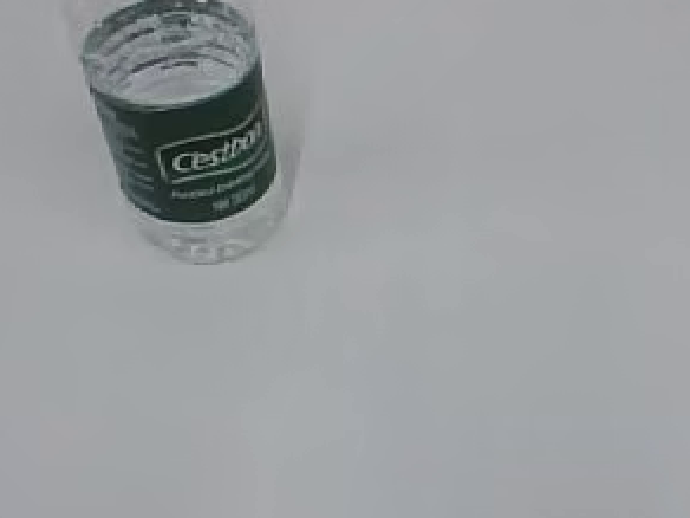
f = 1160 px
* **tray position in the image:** not visible
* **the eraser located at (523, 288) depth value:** no eraser visible
* **closer to camera (the spot at pixel (688, 173) vs the spot at pixel (428, 412)):** the spot at pixel (428, 412)
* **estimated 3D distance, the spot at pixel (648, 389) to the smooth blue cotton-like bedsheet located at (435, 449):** not in the image
* **lens-to-spot at pixel (577, 393) distance:** 39cm
* **camera-to-bottle located at (176, 50) distance:** 39cm
